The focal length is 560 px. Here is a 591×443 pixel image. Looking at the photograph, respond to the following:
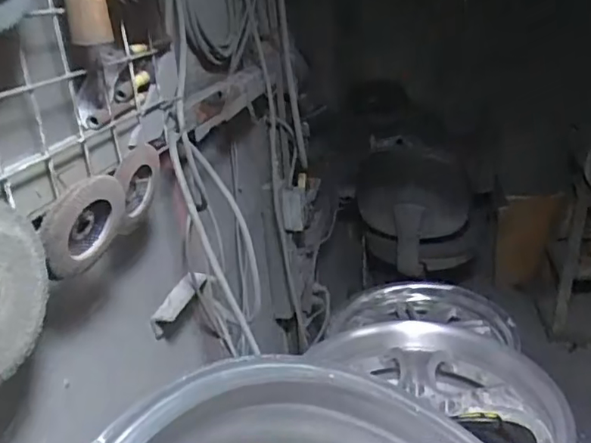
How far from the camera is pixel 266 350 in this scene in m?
1.45

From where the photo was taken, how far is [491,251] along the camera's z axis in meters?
1.92

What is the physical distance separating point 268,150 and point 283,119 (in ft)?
0.24

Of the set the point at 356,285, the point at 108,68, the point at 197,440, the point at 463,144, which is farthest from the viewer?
the point at 356,285

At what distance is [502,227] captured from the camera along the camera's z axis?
1892 millimetres

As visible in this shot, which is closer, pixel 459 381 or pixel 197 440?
pixel 197 440

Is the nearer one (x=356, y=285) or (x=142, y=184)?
(x=142, y=184)

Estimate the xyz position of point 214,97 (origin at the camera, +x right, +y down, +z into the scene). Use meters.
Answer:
(-0.127, -0.194, 0.877)

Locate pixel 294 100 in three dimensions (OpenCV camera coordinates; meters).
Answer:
(-0.002, -0.257, 1.186)

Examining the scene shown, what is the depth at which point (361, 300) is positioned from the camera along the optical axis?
58.21 inches

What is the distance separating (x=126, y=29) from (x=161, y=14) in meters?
0.06

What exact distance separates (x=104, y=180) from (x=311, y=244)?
3.553 feet

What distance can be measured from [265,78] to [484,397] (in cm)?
68.7

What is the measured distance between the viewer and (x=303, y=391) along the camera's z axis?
474mm

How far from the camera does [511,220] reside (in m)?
1.90

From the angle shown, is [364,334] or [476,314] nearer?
[364,334]

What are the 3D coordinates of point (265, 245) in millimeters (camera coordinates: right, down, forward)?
(-67, 54, 1280)

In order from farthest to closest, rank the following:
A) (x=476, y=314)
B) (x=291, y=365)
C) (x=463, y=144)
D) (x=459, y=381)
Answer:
(x=463, y=144)
(x=476, y=314)
(x=459, y=381)
(x=291, y=365)

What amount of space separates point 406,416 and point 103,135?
38.6 cm

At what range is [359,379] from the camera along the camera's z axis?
507 mm

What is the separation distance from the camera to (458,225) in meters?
1.75

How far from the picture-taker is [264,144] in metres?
1.20

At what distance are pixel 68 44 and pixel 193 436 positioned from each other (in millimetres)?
336
